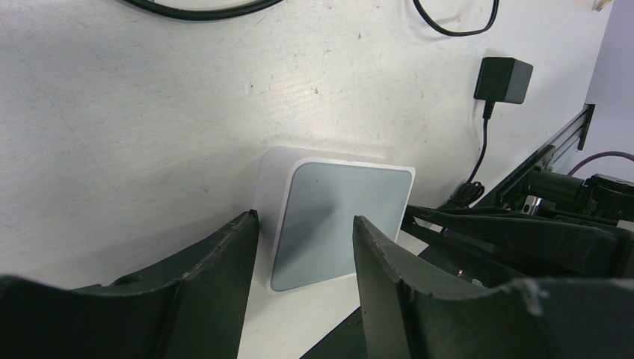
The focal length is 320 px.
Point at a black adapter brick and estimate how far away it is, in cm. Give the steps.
Pixel: (505, 72)
Opposite edges: (498, 101), (509, 58)
Size in the image = √((509 - 498)² + (101 - 58)²) = 44 px
Real size ≈ 3.3 cm
Distance from the camera = focal length · real size / size in the image = 320 · 3.3 / 44 = 24.0 cm
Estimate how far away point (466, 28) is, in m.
0.239
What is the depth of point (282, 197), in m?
0.139
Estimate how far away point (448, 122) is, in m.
0.262
